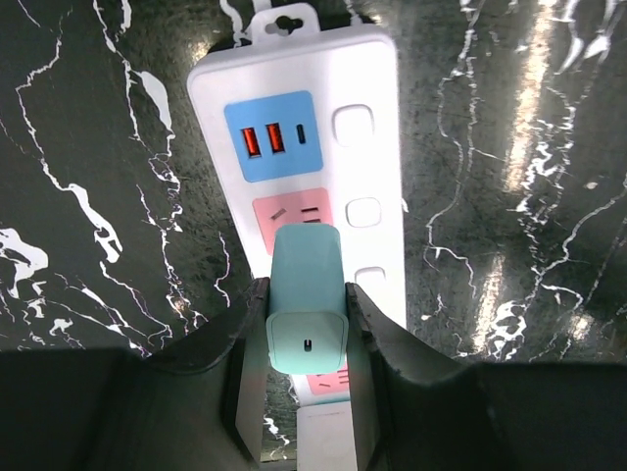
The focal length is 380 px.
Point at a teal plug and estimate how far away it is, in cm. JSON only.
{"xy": [308, 321], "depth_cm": 12.5}
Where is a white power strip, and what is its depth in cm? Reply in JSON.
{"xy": [297, 108], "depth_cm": 14.5}
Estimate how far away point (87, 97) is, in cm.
16.9
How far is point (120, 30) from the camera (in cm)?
15.4
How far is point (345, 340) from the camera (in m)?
0.13
